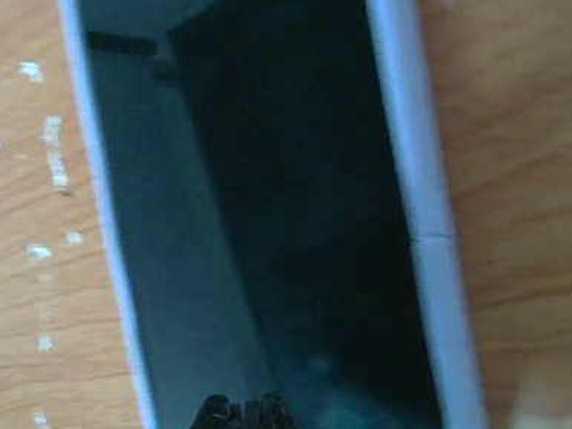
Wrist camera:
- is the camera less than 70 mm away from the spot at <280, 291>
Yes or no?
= No.
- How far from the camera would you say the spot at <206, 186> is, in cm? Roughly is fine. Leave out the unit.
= 11
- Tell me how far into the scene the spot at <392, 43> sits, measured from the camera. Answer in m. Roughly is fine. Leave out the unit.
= 0.09
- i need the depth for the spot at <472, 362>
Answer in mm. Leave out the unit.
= 105
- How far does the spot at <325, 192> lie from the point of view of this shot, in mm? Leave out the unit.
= 101
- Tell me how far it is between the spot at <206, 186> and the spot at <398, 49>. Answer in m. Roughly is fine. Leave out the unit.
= 0.05
